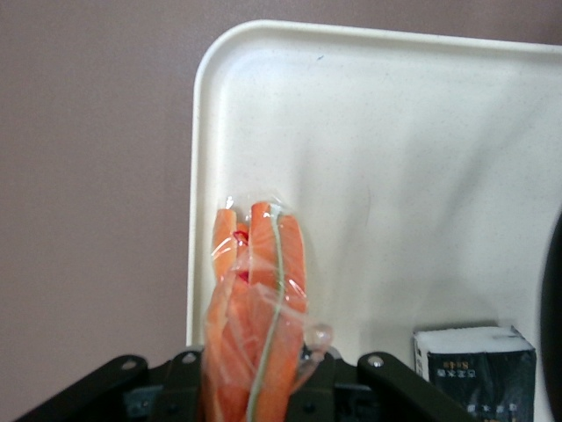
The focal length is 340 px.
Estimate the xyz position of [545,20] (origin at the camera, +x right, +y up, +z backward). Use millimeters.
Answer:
(123, 90, -158)

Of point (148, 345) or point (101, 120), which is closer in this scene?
point (101, 120)

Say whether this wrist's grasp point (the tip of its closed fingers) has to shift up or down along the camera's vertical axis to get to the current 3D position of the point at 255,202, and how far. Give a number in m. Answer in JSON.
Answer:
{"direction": "up", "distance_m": 0.058}

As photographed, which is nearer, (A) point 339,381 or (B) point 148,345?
(A) point 339,381

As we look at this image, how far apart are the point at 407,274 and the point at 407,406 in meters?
0.108

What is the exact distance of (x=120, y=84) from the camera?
0.176m

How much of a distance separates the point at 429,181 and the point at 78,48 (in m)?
0.195

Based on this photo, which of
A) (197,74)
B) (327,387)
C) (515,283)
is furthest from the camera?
(515,283)

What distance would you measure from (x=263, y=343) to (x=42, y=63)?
183 millimetres

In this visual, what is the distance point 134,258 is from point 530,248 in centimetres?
22.2

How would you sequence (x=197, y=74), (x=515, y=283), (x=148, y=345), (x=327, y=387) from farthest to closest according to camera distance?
1. (x=148, y=345)
2. (x=515, y=283)
3. (x=197, y=74)
4. (x=327, y=387)

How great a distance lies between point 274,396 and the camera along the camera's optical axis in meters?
0.093

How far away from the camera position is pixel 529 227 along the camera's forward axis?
0.179 meters

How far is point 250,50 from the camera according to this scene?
0.164 m

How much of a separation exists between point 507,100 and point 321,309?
0.477 feet

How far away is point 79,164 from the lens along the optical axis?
7.38 inches

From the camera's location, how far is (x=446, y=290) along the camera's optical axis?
7.44 inches

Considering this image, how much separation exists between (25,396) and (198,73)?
0.787 ft

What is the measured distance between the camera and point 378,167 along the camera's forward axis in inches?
6.94

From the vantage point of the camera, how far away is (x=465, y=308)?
0.190 meters

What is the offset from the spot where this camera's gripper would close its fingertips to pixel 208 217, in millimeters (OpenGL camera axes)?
(-32, 50, -30)

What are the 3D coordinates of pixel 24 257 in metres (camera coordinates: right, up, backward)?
(-0.157, -0.028, -0.202)

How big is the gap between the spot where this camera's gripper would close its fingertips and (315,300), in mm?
48

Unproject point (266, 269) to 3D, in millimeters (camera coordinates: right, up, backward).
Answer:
(-8, -24, -142)

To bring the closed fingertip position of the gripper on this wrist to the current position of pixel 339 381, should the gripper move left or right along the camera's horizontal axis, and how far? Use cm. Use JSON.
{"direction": "right", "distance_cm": 2.5}

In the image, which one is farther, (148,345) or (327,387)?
(148,345)

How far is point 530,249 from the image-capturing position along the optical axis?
0.595ft
